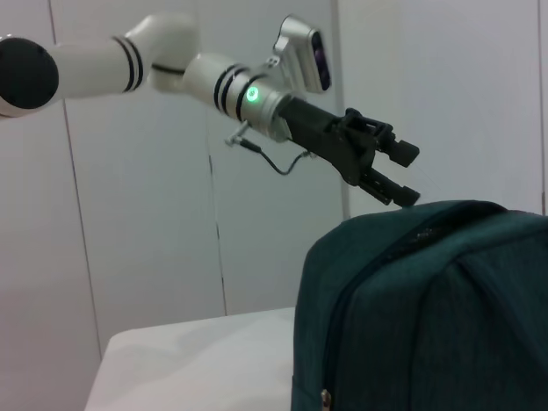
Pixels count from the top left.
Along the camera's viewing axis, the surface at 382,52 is 1.12 m out.
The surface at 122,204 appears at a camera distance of 1.49 m.
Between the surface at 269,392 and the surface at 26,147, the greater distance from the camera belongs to the surface at 26,147.
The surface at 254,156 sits 1.48 m from the camera.
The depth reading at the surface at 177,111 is 1.45 m.
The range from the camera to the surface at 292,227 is 1.51 m.
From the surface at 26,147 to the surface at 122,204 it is 0.29 m.
